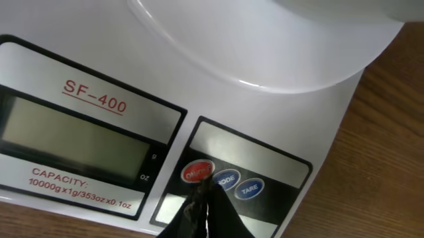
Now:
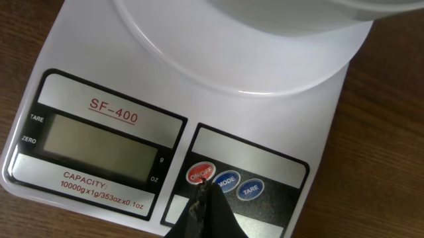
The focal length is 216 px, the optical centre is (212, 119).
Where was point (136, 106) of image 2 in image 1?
[126, 92]
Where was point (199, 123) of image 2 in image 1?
[200, 117]
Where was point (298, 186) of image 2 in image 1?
[298, 186]
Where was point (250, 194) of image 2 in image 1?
[249, 193]
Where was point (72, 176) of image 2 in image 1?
[44, 173]
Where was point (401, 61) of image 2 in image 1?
[414, 54]
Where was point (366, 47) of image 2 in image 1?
hidden
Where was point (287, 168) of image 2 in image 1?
[290, 168]
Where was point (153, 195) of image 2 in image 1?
[142, 194]
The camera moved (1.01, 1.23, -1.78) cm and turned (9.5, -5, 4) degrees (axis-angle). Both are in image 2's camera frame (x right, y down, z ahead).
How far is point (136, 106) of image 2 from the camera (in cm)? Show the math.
In image 1: (126, 92)
Lens distortion: small
Corrected for the turn = (126, 92) rotated by (-9.5, 5, -4) degrees = (147, 133)
Shift in y = 133 − 106 = 27 px
Pixels from centre = 133 − 119 = 14 px
Depth = (focal length × move down − pixels from centre × move ahead) / shift = (216 × 1.23 − 14 × (-1.78)) / 27 = (265.68 − (-24.92)) / 27 = 290.6 / 27 = 10.8 cm
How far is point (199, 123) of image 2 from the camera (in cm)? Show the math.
In image 1: (200, 117)
Lens distortion: small
Corrected for the turn = (200, 117) rotated by (-9.5, 5, -4) degrees = (220, 153)
Shift in y = 153 − 123 = 30 px
Pixels from centre = 153 − 119 = 34 px
Depth = (focal length × move down − pixels from centre × move ahead) / shift = (216 × 1.23 − 34 × (-1.78)) / 30 = (265.68 − (-60.52)) / 30 = 326.2 / 30 = 10.9 cm
